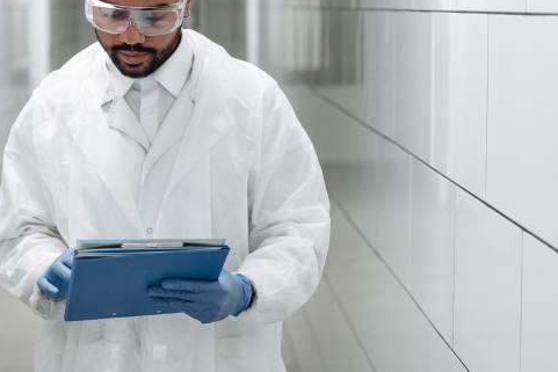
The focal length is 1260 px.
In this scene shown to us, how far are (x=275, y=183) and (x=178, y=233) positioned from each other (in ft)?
0.77

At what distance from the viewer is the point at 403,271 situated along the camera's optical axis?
10.2 ft

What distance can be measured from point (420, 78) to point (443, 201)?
0.39 metres

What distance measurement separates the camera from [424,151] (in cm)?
281

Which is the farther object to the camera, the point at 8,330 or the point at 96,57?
the point at 8,330

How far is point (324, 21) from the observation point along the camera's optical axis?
5068 mm

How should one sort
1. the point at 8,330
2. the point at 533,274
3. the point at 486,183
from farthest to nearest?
1. the point at 8,330
2. the point at 486,183
3. the point at 533,274

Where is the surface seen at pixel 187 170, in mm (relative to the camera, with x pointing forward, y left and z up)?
(2448, 179, 29)

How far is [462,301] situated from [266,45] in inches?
274

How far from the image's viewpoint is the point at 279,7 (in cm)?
777

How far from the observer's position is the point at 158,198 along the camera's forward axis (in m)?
2.47

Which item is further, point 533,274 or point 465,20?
point 465,20

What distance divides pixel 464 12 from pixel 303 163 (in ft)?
1.46

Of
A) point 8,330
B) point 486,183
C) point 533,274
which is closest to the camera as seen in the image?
point 533,274

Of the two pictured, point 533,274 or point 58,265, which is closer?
point 533,274

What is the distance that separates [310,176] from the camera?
2548 mm

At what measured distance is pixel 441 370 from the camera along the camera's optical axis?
263 centimetres

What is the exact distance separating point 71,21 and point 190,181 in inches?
534

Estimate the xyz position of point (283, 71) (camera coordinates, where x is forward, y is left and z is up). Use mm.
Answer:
(7460, -27, 681)

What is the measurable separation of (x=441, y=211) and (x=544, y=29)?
33.1 inches

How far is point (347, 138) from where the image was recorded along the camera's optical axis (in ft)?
14.3

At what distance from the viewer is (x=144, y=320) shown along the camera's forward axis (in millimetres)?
2421

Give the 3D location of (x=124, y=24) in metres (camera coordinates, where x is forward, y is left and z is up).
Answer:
(2.35, 0.29, 0.30)
